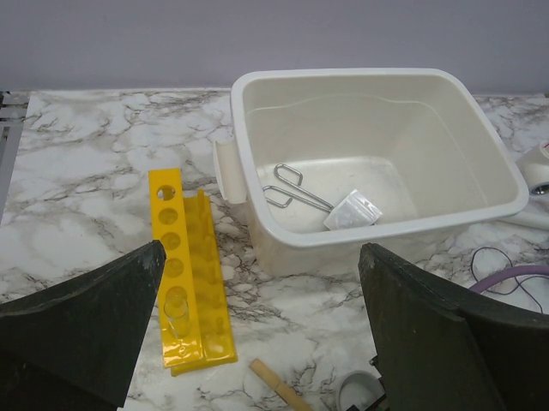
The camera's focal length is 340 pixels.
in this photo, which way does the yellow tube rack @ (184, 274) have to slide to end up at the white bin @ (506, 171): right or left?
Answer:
right
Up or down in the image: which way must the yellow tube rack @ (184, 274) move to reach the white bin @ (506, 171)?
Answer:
up
